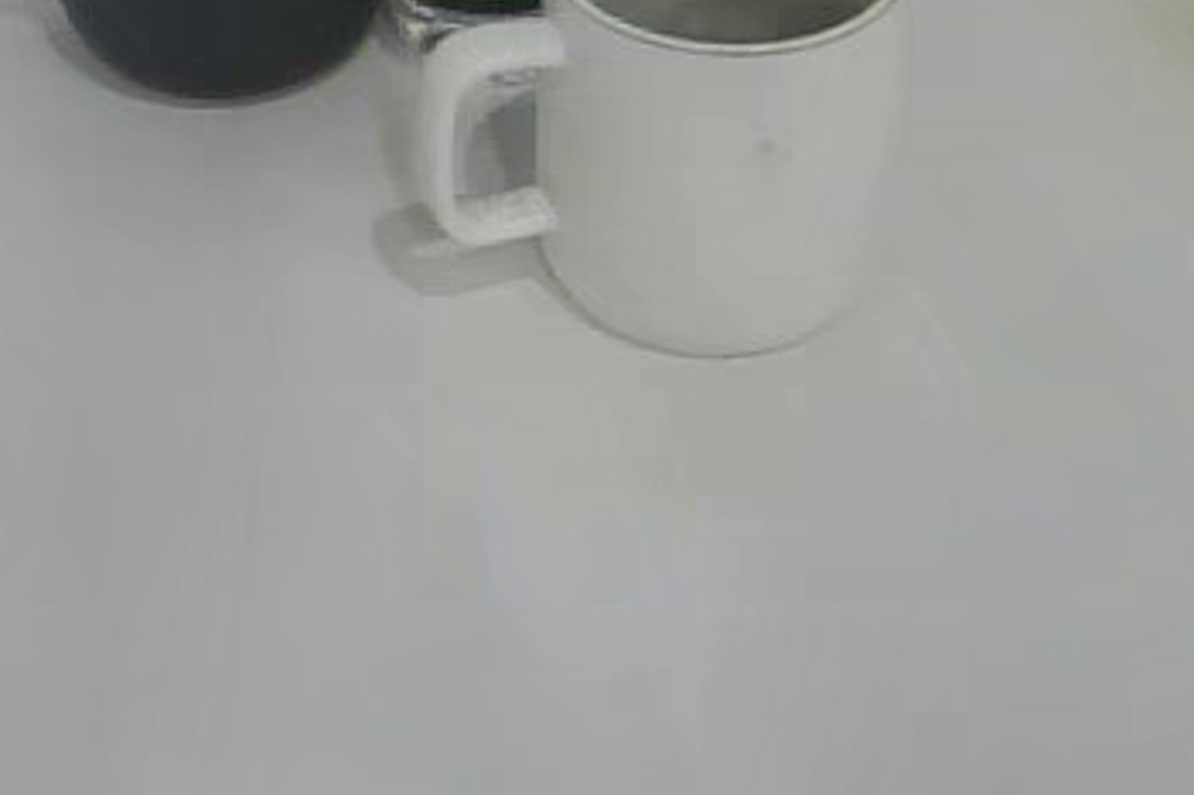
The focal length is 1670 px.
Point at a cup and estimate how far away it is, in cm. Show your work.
Position in the image: (714, 56)
Edge pixels: (438, 50), (893, 138)
Apparent span = sqrt((893 - 438)^2 + (138 - 50)^2) = 463 px
Real span ≈ 10.4 cm
Depth = focal length * real span / apparent span = 1670 * 10.4 / 463 = 37.5 cm
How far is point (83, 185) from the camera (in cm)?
44.3
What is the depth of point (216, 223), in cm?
43.4
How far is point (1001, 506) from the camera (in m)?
0.378
